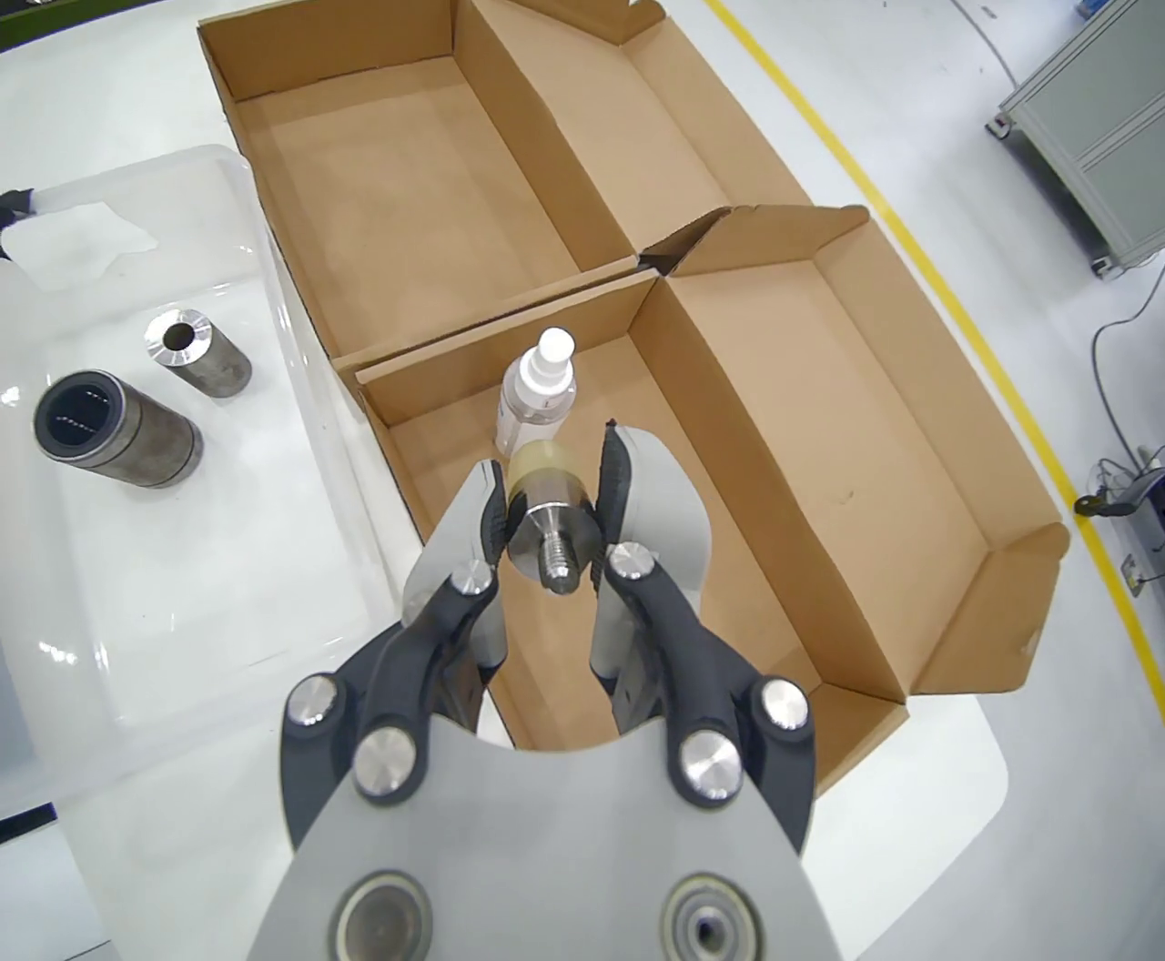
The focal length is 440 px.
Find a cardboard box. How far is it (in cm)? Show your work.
Pixel: (892, 541)
Opposite edges: (614, 280), (861, 755)
Apparent size = √((861 − 614)² + (755 − 280)²) = 535 px
True size ≈ 32.7 cm
Distance from the camera = focal length × true size ÷ apparent size = 440 × 32.7 ÷ 535 = 26.9 cm
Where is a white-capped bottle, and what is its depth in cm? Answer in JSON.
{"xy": [540, 389], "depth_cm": 20.7}
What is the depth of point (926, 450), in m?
0.362
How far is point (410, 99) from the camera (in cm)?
37.6
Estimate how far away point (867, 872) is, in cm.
28.2
